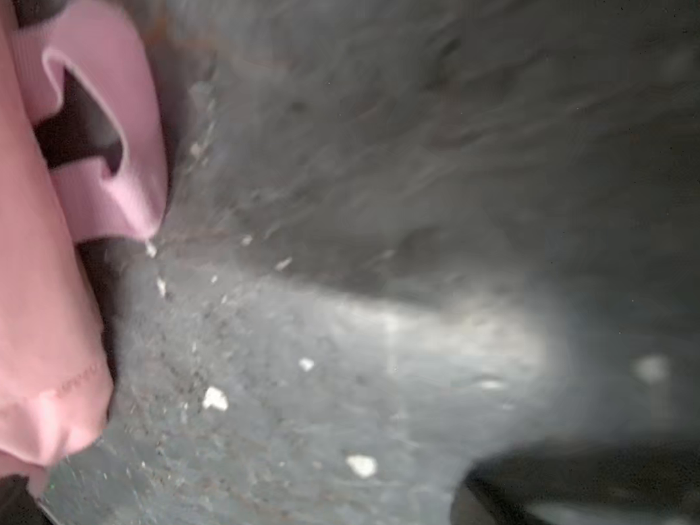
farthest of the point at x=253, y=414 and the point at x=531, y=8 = point at x=253, y=414
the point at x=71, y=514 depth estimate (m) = 0.27
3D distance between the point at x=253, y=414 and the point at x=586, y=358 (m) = 0.09
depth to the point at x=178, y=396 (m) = 0.15
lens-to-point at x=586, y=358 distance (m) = 0.08
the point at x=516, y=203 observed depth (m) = 0.08
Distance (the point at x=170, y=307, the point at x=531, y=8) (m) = 0.12
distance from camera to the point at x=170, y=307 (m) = 0.13
